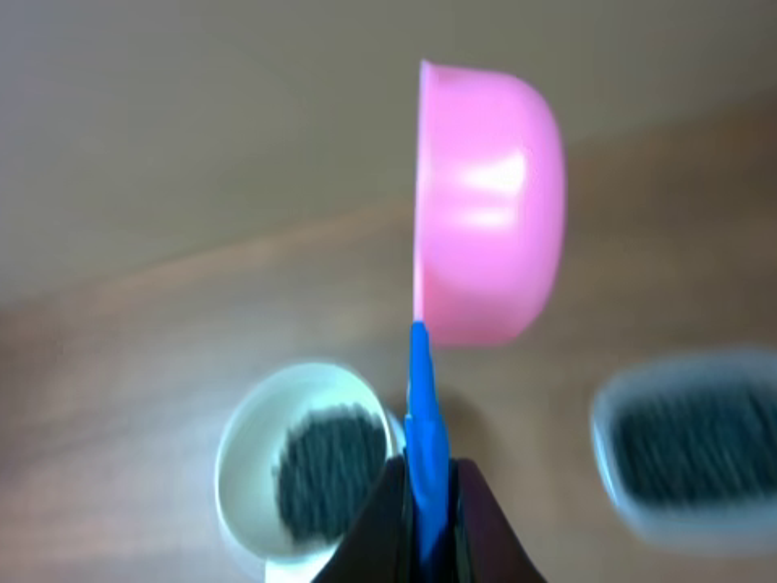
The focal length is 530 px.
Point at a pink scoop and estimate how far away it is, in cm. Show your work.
Position in the image: (491, 161)
Endpoints: (485, 343), (494, 73)
Size in the image = √((494 − 485)² + (343 − 73)²) = 270 px
Actual size ≈ 7.2 cm
Depth = focal length × actual size ÷ size in the image = 530 × 7.2 ÷ 270 = 14.1 cm
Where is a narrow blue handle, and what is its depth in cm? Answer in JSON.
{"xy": [426, 426], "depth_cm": 8.0}
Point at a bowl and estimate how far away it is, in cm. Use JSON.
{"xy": [774, 523], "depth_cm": 35.4}
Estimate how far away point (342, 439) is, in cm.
48.9
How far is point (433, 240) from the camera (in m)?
0.128
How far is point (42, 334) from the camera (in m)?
0.774
